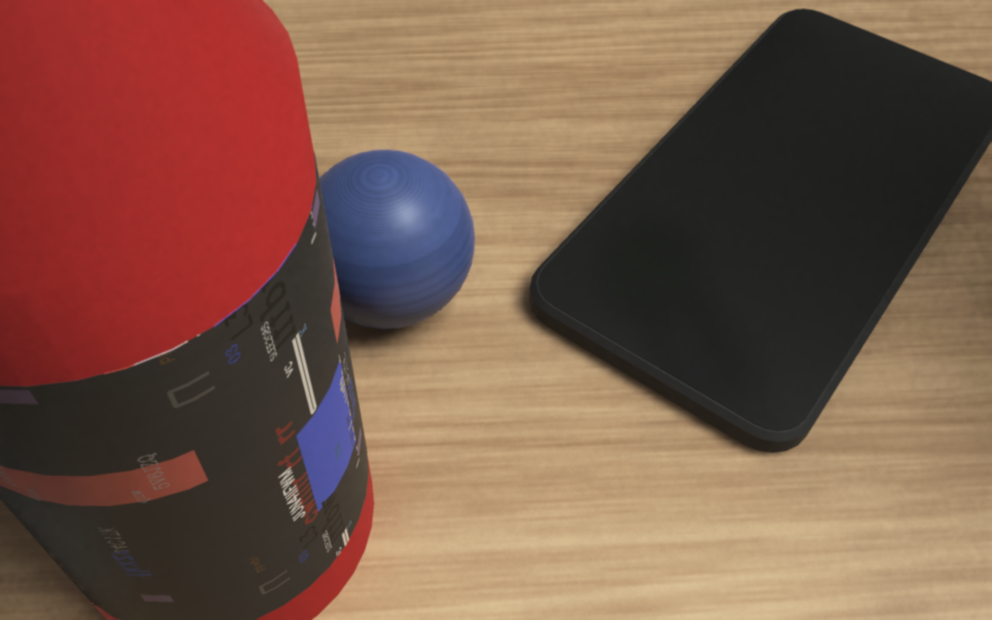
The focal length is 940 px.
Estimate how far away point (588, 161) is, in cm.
27.5
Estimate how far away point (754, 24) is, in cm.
31.8
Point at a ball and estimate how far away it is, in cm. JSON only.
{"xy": [396, 237], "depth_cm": 20.5}
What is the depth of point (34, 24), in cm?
8.8
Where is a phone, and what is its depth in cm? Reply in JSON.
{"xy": [771, 225], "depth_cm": 24.9}
